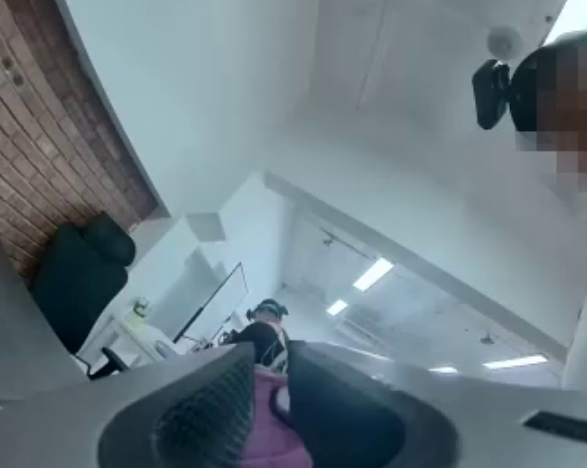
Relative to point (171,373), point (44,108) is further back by 0.6 m.
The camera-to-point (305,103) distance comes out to 2.3 m.
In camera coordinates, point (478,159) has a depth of 2.0 m.
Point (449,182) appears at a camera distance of 2.0 m.
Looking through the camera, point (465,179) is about 2.1 m away.
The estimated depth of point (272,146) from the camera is 2.0 m.
